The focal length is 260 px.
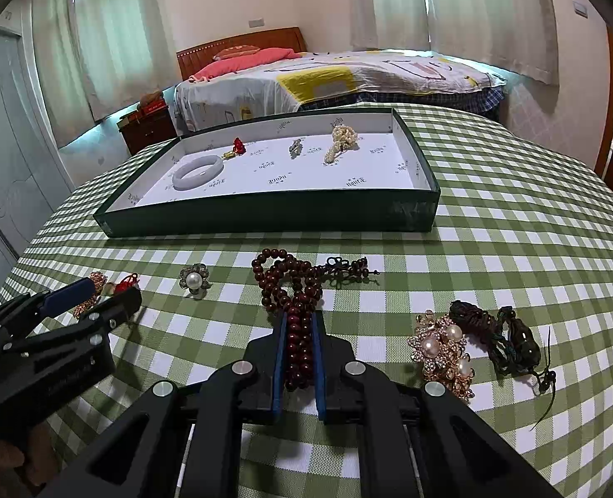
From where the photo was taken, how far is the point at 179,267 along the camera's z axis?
0.593ft

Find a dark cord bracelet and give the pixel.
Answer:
[499, 336]

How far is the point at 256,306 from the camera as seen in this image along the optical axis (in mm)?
147

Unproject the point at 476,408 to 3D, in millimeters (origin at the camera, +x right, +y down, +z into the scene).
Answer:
(81, 74, 83)

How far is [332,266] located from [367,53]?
1815mm

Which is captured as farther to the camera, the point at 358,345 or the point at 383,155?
the point at 383,155

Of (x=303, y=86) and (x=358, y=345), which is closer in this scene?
(x=358, y=345)

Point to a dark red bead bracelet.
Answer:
[289, 278]

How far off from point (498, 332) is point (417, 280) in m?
0.06

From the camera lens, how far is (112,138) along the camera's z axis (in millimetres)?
1745

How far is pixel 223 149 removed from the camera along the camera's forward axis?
346 millimetres

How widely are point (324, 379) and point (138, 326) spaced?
14.2cm

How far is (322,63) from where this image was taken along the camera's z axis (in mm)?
715

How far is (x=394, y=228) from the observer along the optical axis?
0.568 feet

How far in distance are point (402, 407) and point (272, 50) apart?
2.49m

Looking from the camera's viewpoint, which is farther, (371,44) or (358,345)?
(371,44)

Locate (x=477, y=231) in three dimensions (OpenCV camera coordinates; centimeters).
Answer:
(13.0, -1.4, 16.4)

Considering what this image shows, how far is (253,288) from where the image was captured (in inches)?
6.17

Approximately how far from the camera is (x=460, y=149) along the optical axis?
266 mm
